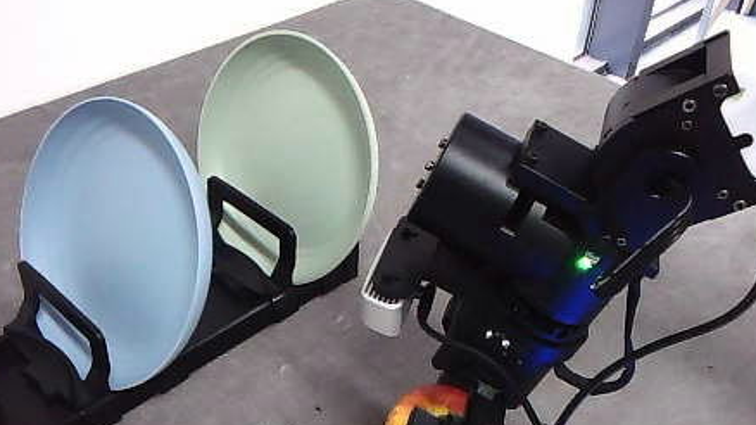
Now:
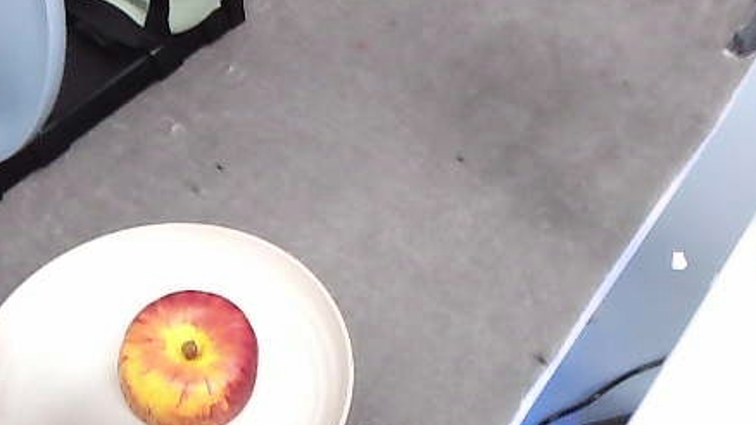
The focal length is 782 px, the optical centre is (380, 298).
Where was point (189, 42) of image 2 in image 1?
[307, 292]
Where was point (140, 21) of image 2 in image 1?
[268, 272]
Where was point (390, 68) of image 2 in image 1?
hidden
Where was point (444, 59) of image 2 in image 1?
hidden
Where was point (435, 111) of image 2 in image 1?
hidden
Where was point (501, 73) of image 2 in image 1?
[590, 346]
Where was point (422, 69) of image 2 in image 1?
hidden
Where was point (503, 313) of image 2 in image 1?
out of view
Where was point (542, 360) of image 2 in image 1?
out of view
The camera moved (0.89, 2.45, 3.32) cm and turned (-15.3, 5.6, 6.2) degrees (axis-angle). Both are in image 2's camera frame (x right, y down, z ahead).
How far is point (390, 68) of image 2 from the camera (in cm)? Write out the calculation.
In image 1: hidden, so can't triangulate
Depth by eye ~ 58.8 cm
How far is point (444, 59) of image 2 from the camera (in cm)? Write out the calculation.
In image 1: hidden, so can't triangulate
Depth by eye ~ 59.6 cm
